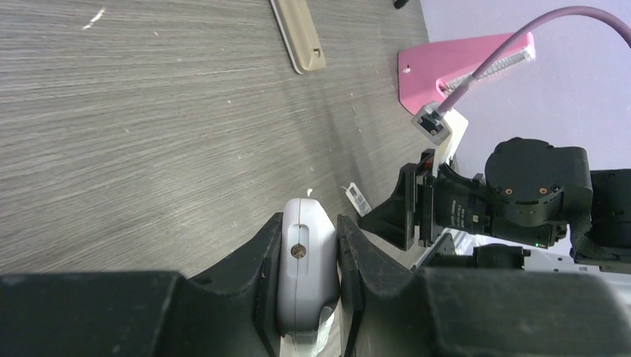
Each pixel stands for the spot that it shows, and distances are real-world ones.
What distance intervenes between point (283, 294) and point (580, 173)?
248 mm

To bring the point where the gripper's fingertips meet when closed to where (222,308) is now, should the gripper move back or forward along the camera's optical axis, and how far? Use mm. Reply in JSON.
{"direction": "back", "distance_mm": 101}

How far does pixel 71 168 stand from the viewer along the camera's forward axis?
20.4 centimetres

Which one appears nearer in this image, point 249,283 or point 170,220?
point 249,283

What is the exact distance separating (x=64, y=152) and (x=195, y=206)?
0.095 meters

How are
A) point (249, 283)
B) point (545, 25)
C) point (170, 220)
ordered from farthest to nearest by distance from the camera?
1. point (545, 25)
2. point (170, 220)
3. point (249, 283)

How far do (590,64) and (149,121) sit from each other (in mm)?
740

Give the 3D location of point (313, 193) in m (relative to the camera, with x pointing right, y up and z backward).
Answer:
(-0.002, -0.017, -0.371)

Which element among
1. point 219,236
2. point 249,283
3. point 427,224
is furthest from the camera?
point 427,224

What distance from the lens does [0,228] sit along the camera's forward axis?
0.177m

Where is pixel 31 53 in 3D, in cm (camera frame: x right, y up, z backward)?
(-17.5, 7.8, -19.6)

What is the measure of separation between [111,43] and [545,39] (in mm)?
724

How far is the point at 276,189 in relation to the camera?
330 mm

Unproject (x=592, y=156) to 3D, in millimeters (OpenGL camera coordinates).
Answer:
(548, 45, -628)

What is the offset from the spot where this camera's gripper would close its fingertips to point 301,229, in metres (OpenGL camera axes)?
(-0.002, 0.001, 0.036)

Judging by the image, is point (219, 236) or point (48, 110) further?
point (219, 236)

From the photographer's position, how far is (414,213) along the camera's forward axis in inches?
13.98

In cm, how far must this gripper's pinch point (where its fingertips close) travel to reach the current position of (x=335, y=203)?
25.1

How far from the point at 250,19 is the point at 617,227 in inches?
15.05

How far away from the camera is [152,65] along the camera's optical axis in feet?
0.822

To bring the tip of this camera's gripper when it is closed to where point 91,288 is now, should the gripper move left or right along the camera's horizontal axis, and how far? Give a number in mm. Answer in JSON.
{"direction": "left", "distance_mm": 20}

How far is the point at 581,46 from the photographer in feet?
1.923

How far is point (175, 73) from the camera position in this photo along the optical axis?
10.40 inches

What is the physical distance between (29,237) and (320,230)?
0.183 metres

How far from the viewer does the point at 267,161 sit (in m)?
0.325

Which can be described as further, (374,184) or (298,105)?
(374,184)

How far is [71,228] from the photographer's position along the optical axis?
0.200 metres
